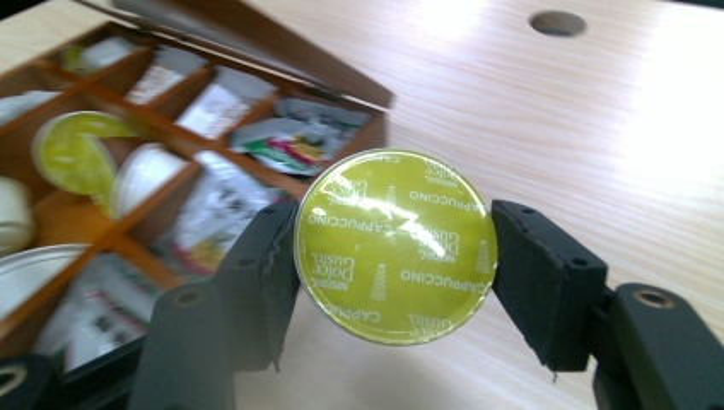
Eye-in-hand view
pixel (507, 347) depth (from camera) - 17.6 cm
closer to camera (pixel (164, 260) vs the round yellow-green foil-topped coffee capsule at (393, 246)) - the round yellow-green foil-topped coffee capsule at (393, 246)
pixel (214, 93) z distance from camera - 23.8 cm
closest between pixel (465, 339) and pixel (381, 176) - pixel (381, 176)
